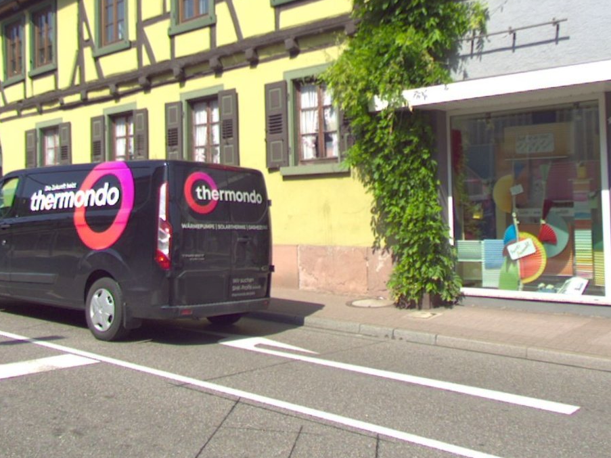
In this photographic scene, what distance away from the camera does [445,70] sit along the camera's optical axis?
8309mm

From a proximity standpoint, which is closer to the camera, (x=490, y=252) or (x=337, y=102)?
(x=490, y=252)

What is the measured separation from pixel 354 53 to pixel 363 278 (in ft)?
10.6

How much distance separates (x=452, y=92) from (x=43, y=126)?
11157mm

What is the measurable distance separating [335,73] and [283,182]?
259 centimetres

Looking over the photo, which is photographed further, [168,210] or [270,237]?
[270,237]

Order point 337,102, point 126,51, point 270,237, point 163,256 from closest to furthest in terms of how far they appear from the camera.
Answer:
point 163,256 → point 270,237 → point 337,102 → point 126,51

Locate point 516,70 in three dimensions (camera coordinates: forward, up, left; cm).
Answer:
(842, 193, -263)

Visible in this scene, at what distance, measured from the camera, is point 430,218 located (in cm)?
889

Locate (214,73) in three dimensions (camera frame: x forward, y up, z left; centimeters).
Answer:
(1206, 275, 166)

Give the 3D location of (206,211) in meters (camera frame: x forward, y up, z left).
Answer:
(6.53, 0.17, 0.96)

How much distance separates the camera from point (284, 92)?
10.8 meters

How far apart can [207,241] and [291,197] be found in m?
1.32

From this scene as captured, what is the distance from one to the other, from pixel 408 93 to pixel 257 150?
142 inches

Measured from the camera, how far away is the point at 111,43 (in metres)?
13.8

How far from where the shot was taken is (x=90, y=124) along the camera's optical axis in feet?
48.1

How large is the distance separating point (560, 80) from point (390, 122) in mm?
2198

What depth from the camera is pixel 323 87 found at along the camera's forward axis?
10.6 metres

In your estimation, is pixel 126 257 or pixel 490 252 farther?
pixel 490 252

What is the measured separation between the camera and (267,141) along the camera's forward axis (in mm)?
11242

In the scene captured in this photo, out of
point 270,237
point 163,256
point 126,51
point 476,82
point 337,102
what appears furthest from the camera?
point 126,51

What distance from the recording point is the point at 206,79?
39.9 feet

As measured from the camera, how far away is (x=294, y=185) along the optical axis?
765 centimetres
